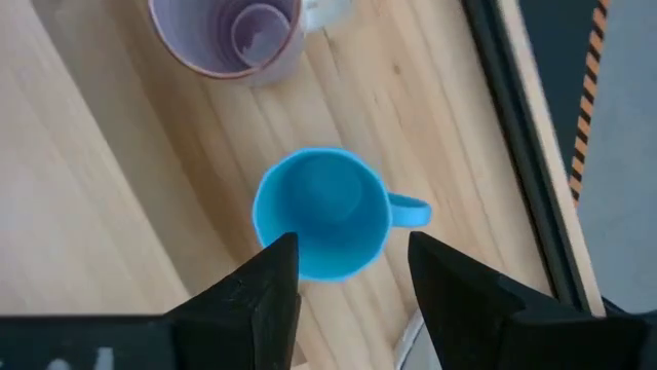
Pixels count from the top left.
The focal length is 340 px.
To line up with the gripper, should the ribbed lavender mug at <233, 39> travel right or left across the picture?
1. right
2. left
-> 1. right
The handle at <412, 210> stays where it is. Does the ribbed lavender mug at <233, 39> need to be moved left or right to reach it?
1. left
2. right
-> 2. right
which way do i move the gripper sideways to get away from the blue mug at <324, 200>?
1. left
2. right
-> 2. right
